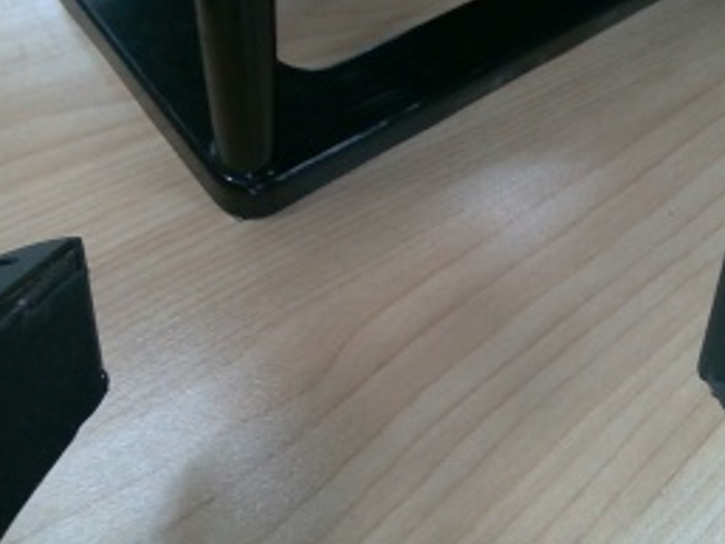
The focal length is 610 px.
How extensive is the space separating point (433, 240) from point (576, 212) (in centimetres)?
4.6

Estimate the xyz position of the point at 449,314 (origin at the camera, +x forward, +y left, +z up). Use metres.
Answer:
(0.163, -0.023, -0.011)

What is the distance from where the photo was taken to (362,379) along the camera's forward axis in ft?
0.500

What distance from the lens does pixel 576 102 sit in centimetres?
20.5

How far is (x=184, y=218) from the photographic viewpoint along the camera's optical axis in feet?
0.554

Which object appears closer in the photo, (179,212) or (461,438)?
(461,438)

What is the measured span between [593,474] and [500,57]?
129mm

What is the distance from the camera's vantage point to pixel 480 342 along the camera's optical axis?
0.160m

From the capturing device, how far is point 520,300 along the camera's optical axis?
0.167 metres

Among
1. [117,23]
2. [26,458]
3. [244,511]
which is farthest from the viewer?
[117,23]

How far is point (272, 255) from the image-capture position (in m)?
0.166

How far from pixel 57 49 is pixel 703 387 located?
215 millimetres

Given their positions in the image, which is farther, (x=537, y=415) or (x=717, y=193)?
(x=717, y=193)

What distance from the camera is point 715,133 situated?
20.5 centimetres

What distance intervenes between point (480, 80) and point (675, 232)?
76 millimetres

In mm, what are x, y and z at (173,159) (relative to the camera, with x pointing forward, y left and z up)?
(178, 55, 33)

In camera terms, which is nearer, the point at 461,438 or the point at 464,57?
the point at 461,438

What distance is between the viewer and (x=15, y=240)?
160 millimetres

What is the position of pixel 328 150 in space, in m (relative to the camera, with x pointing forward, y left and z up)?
(0.170, 0.009, 0.034)

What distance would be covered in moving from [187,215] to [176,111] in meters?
0.029

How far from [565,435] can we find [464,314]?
39mm

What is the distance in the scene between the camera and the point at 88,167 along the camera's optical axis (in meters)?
0.174

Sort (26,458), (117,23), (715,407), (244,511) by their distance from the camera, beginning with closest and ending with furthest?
(26,458) → (244,511) → (715,407) → (117,23)
